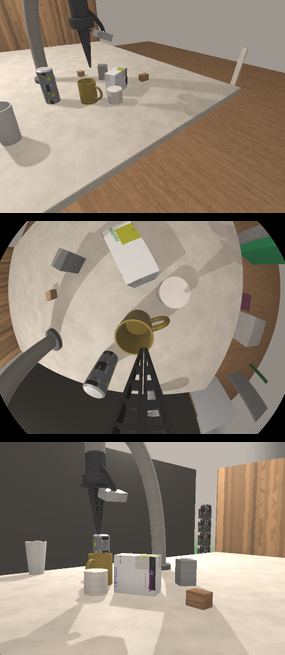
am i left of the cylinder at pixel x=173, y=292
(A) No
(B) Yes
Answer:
(B)
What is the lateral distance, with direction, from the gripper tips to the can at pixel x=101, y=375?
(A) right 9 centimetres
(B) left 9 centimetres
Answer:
(B)
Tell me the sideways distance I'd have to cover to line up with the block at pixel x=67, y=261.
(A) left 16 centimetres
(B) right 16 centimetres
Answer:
(A)
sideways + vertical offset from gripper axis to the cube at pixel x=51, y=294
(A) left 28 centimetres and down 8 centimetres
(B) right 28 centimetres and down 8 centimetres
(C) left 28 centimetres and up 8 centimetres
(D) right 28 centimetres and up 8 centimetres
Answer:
(C)
